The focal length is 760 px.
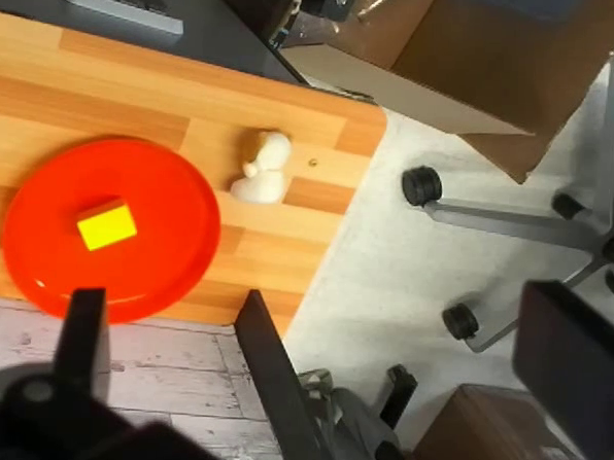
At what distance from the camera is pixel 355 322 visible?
5.207 ft

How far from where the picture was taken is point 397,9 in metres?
1.163

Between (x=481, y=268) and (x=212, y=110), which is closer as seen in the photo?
(x=212, y=110)

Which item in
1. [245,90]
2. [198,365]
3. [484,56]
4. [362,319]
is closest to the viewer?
[245,90]

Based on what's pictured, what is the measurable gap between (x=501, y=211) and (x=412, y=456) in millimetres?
746

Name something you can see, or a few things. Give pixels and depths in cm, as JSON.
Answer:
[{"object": "dish", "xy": [168, 186], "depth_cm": 62.3}, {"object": "block", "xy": [106, 226], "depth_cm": 60.3}]

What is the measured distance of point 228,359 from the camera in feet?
2.270

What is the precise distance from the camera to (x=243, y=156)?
2.064ft

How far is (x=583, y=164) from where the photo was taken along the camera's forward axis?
1534 mm

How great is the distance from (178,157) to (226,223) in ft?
0.298

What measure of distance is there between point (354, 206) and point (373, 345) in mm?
369

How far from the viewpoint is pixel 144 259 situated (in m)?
0.654

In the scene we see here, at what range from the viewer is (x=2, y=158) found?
1.848 feet

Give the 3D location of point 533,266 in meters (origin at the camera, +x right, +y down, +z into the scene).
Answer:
(0.452, 0.074, 1.631)

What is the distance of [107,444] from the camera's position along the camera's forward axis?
0.093m

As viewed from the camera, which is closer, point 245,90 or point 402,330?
point 245,90

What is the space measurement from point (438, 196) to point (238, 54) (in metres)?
0.796

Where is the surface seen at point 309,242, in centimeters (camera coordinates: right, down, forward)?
(0.1, 1.1, 70.9)
